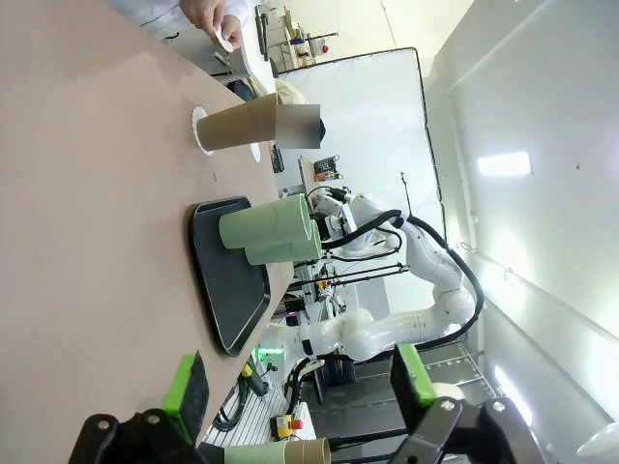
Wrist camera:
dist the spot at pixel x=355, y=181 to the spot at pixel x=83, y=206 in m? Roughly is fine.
3.5

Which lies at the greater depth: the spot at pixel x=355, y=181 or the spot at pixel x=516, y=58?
spot at pixel x=355, y=181

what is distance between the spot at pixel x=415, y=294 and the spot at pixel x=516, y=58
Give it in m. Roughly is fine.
2.7

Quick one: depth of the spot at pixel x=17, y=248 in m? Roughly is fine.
0.2

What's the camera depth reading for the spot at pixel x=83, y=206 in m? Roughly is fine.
0.3

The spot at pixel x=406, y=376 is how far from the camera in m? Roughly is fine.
0.1

